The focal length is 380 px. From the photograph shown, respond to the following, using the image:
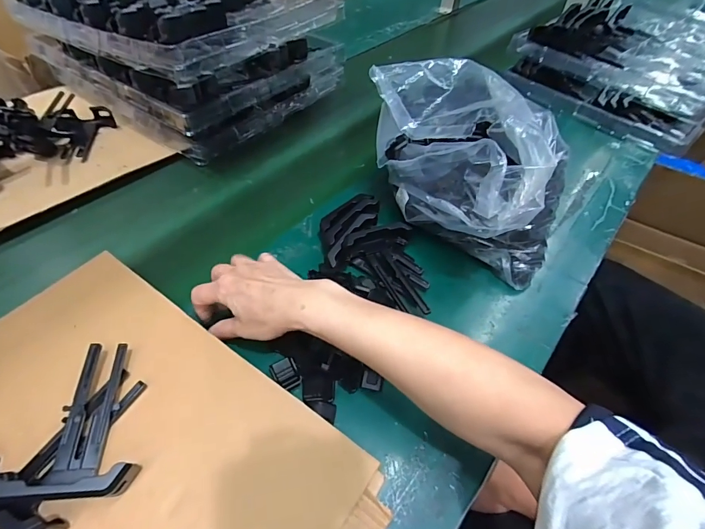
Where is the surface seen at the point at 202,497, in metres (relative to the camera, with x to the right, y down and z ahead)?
(-0.114, 0.177, 0.286)

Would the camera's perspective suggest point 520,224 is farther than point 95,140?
No

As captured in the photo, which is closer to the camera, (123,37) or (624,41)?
(123,37)

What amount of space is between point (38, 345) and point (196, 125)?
35.9cm

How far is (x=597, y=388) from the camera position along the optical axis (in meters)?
0.747

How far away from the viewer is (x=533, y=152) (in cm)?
35.7

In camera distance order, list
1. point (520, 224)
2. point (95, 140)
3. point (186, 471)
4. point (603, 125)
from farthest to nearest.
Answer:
point (603, 125) > point (95, 140) > point (520, 224) > point (186, 471)

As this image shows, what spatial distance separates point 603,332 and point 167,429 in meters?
0.748

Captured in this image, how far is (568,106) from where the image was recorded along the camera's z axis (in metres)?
0.727

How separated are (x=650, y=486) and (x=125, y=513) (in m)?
0.335

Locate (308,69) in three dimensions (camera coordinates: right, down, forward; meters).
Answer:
(-0.079, -0.346, 0.670)

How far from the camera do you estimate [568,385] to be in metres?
0.811

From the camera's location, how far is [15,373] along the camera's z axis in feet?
1.095

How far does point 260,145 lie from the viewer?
0.650 m

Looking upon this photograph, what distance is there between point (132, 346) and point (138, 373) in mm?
31

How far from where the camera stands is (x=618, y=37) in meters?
0.811

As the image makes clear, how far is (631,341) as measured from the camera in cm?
65.4

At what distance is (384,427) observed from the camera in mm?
351

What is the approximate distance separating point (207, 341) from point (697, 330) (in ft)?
2.293

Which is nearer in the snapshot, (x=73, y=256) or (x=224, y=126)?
(x=73, y=256)

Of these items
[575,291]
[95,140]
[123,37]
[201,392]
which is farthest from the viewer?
[95,140]

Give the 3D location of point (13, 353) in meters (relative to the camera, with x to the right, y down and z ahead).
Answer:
(-0.308, 0.081, 0.343)

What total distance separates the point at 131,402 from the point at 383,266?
0.283 meters
